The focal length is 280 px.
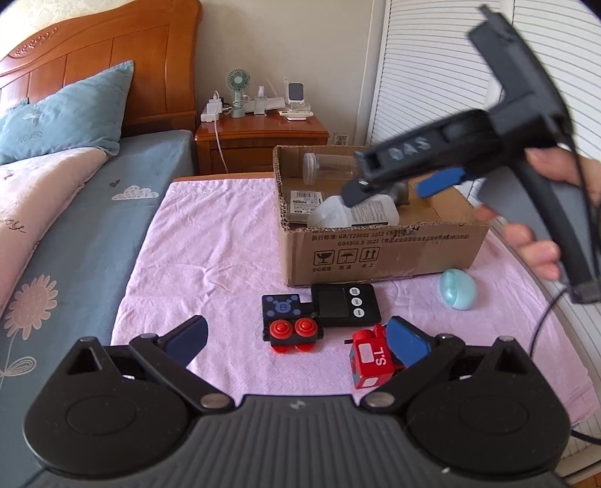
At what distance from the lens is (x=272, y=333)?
0.743ft

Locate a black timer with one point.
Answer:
[344,304]

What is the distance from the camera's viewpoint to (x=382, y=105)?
1154mm

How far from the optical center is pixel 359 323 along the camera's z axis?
26.3 centimetres

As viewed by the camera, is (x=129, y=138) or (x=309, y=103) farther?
(x=309, y=103)

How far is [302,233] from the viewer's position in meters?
0.251

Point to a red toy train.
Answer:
(370, 362)

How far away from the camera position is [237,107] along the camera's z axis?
1012 millimetres

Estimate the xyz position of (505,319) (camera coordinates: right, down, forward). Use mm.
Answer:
(260, 84, 270)

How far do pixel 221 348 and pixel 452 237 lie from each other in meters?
0.270

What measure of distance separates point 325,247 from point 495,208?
159mm

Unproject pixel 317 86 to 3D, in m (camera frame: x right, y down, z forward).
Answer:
(0.099, -0.799, 1.175)

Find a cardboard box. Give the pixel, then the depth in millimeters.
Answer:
[383, 250], 280 millimeters

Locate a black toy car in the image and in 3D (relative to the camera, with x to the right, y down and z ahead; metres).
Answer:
[289,319], at (-0.007, 0.059, 0.240)

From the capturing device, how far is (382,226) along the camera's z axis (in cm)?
26.1

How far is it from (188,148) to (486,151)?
92.7 cm

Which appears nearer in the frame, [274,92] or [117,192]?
[117,192]

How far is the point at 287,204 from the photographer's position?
401mm

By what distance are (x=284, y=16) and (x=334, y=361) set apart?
134.1 centimetres

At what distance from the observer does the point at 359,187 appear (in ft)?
0.630

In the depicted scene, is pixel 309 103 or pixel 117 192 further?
pixel 309 103

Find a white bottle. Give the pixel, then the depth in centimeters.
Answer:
[353,216], 26.5 centimeters
